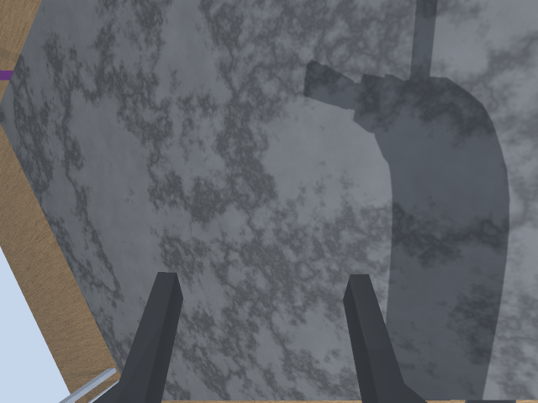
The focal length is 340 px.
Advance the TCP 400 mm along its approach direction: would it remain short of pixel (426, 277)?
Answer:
no
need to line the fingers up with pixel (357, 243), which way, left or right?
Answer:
right
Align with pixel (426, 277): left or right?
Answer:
right
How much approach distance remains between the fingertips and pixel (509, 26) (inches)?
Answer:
9.9
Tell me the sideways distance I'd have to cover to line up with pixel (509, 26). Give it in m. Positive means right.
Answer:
0.220
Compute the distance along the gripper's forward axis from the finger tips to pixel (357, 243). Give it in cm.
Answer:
21.7
